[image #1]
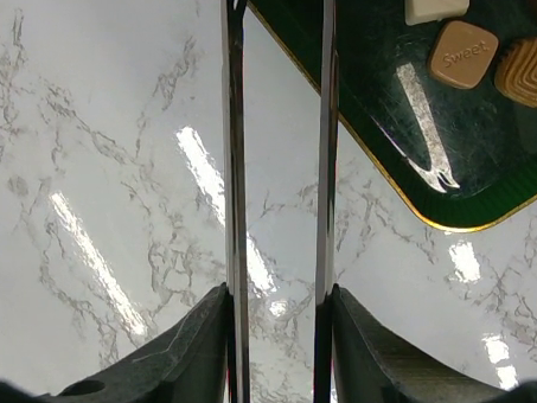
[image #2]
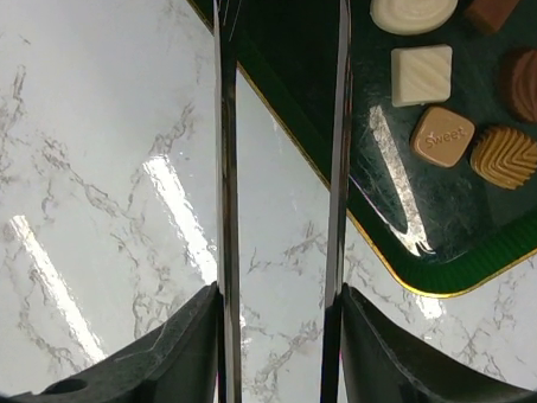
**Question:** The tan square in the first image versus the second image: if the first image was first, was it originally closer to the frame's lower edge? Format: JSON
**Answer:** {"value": "no"}

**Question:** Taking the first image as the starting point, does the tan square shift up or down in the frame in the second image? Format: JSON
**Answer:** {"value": "down"}

